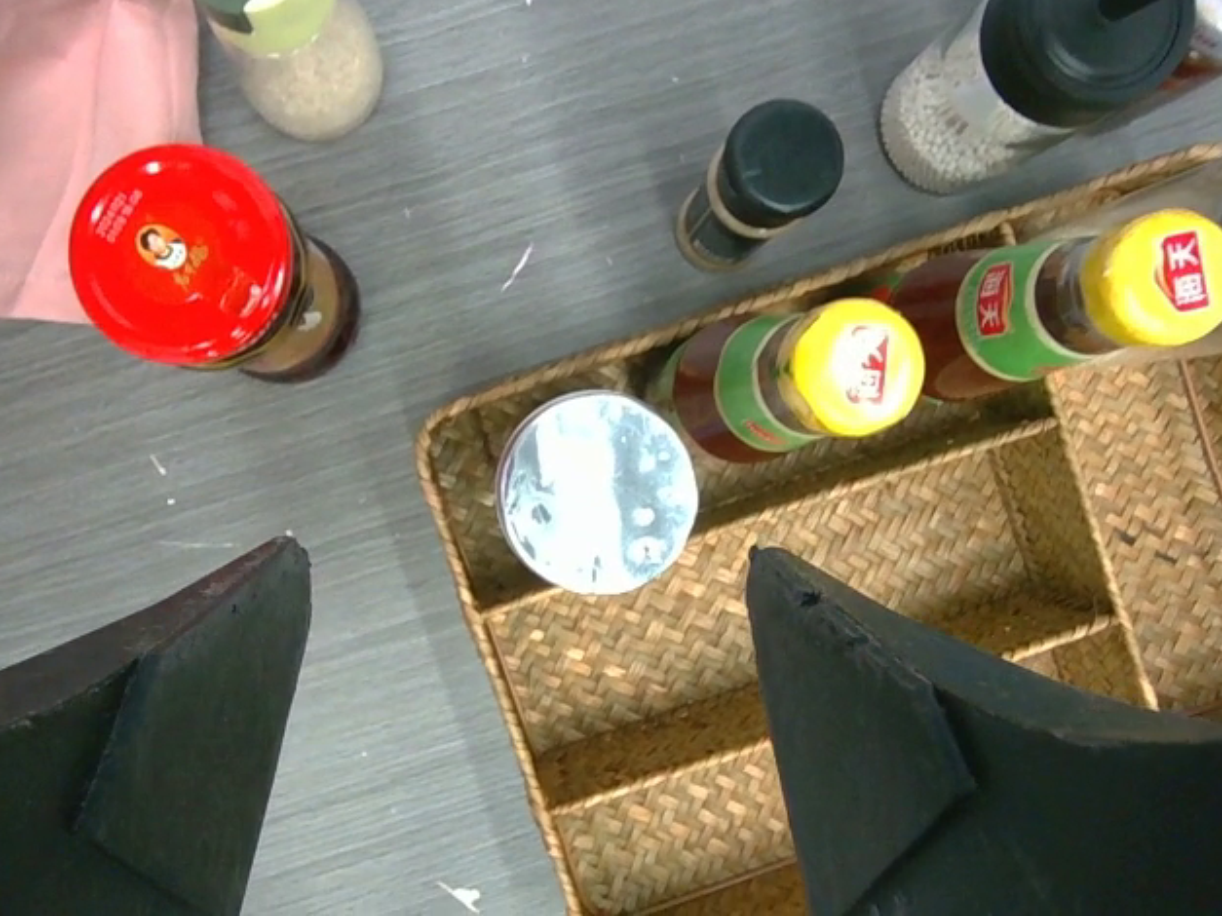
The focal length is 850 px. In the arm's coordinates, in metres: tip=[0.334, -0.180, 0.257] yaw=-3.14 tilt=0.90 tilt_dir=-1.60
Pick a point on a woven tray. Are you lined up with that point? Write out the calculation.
Woven tray: at (1139, 482)
Spot straight below the gripper: (519, 524)
Offset right in the image ~ 0.295 m
Offset up in the image ~ 0.011 m
Image right, in the arm's axes = (cos(yaw), sin(yaw)) = (cos(-3.14), sin(-3.14)) = (-1.000, -0.002)
Image up, in the arm's axes = (-sin(yaw), cos(yaw)) = (0.002, -1.000)
Move = offset right * image right + offset up * image up = 0.295 * (-1.000, -0.002) + 0.011 * (0.002, -1.000) = (-0.295, -0.012) m
Goal = tip + move = (0.334, -0.180) + (-0.295, -0.012) = (0.039, -0.192) m
Length of the move = sqrt((-0.295)**2 + (-0.012)**2) = 0.295 m
Lined up (within 0.02 m)? 0.295 >= 0.02, so no
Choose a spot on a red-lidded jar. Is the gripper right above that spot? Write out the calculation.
Red-lidded jar: at (215, 291)
Spot straight below the gripper: (519, 524)
Offset right in the image ~ -0.090 m
Offset up in the image ~ 0.068 m
Image right, in the arm's axes = (cos(yaw), sin(yaw)) = (cos(-3.14), sin(-3.14)) = (-1.000, -0.002)
Image up, in the arm's axes = (-sin(yaw), cos(yaw)) = (0.002, -1.000)
Move = offset right * image right + offset up * image up = -0.090 * (-1.000, -0.002) + 0.068 * (0.002, -1.000) = (0.090, -0.068) m
Goal = tip + move = (0.334, -0.180) + (0.090, -0.068) = (0.424, -0.248) m
Length of the move = sqrt(0.090**2 + (-0.068)**2) = 0.113 m
Lined up (within 0.02 m)? 0.113 >= 0.02, so no
